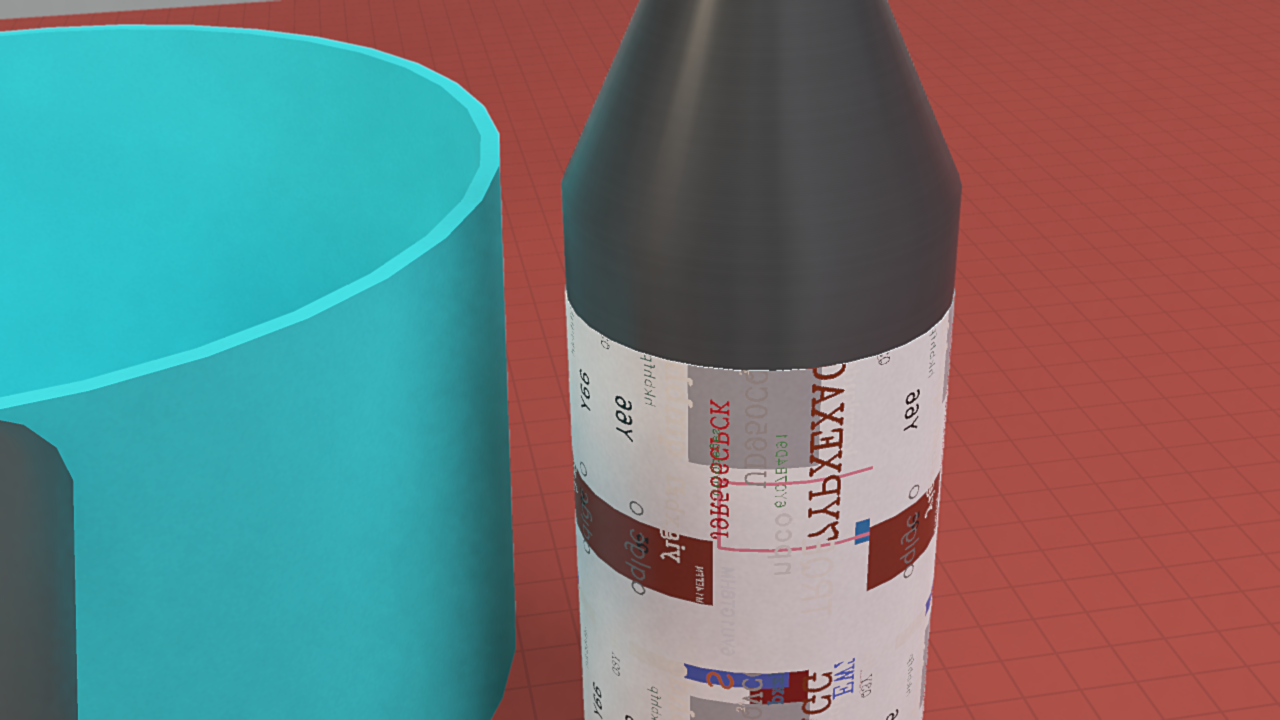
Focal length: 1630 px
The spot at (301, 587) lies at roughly 225 mm from the camera.
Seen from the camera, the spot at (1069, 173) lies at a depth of 511 mm.
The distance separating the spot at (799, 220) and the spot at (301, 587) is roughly 87 mm.
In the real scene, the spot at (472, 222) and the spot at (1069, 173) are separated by 315 mm, point to point.
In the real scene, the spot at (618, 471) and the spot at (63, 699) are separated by 95 mm, point to point.
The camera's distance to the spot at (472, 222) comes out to 242 mm.
